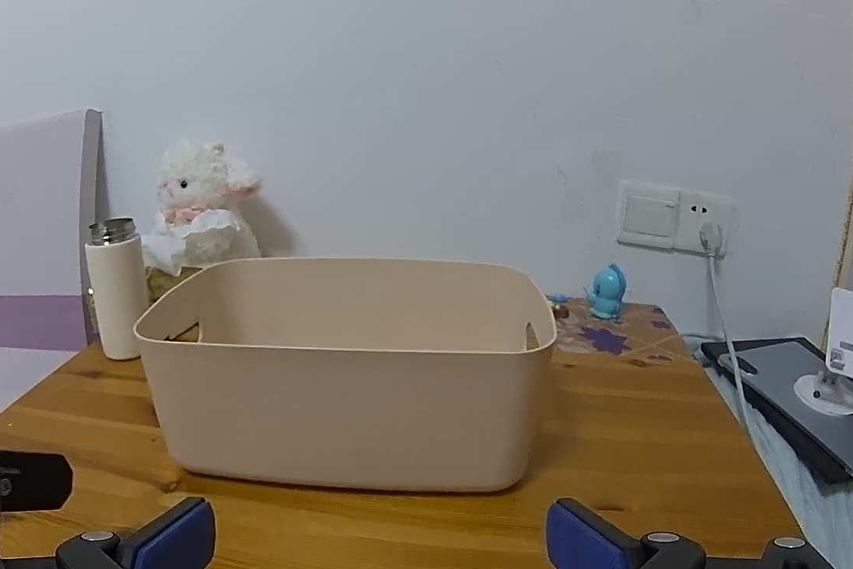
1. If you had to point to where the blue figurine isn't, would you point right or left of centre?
left
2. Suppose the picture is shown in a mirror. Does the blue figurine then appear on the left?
yes
